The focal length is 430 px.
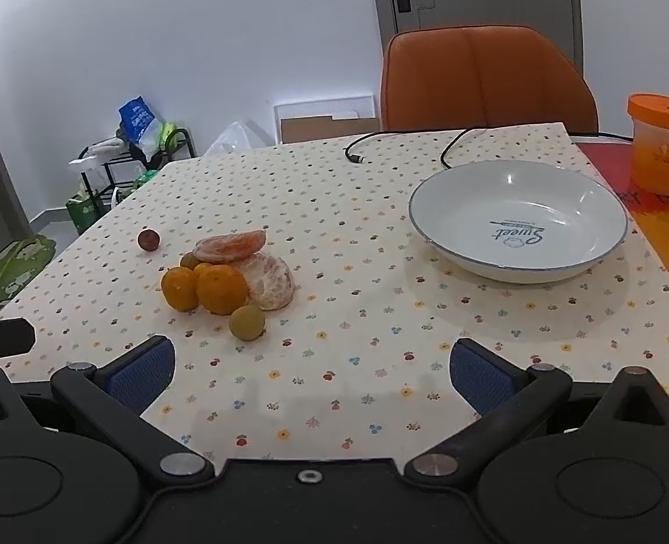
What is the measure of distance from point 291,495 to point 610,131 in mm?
1774

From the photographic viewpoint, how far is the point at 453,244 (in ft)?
1.259

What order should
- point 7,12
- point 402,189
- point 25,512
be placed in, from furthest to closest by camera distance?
point 7,12, point 402,189, point 25,512

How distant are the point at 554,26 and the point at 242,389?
187.4 cm

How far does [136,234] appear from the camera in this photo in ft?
1.684

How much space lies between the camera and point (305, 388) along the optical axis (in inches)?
11.03

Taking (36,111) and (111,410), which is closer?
(111,410)

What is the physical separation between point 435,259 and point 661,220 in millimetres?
275

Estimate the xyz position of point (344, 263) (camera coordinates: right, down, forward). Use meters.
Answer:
(0.009, -0.008, 0.395)

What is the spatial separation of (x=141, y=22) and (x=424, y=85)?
1.696 metres

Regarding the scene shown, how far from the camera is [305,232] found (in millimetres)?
457

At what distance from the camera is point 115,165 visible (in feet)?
7.028

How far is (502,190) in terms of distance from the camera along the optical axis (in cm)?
43.4

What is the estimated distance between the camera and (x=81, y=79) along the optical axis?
1.901 m

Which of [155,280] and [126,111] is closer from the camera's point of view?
[155,280]

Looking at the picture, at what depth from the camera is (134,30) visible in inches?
67.64

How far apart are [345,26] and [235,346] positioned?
5.549 feet

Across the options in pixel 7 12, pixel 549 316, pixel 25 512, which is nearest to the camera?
pixel 25 512

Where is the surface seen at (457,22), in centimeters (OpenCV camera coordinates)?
(52.4, -101.2, 151.6)

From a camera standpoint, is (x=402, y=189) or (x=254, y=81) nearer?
(x=402, y=189)

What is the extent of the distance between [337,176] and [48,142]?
2.490 m

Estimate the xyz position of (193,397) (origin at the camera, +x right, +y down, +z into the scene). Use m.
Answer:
(-0.098, 0.090, 0.284)

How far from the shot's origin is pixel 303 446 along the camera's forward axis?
0.244 metres
